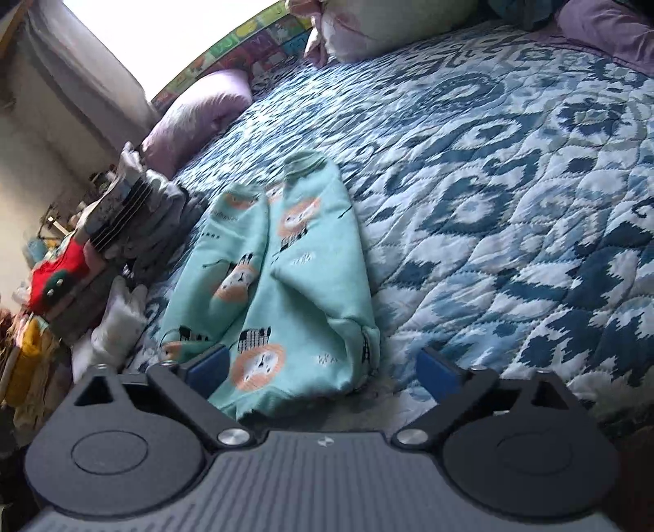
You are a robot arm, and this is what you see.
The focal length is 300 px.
dist the point at <84, 258> to the lilac pillow at <195, 119> in m? Format: JSON

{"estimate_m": 0.911}

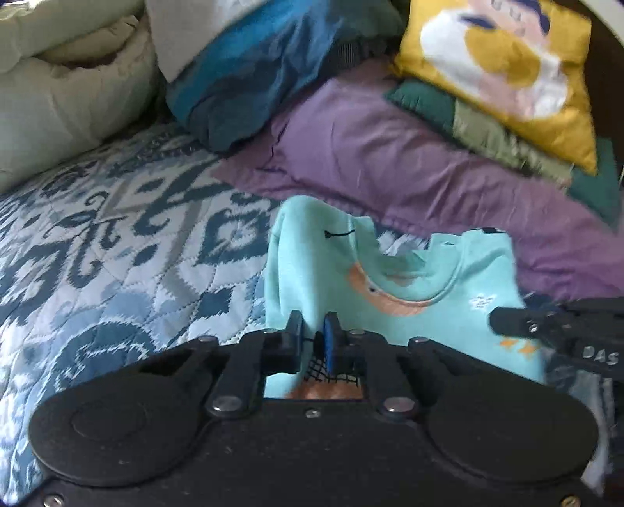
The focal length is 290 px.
dist the yellow cushion at <507, 70> to the blue pillow at <273, 66> in m? Format: JSON

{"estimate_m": 0.353}

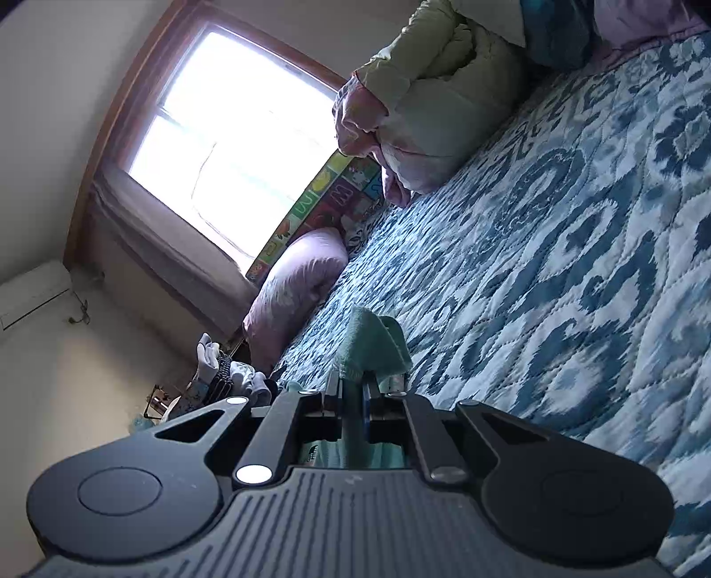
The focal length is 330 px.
dist the point at <513, 69> to the purple pillow at <292, 284> in m? Format: JSON

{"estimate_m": 1.142}

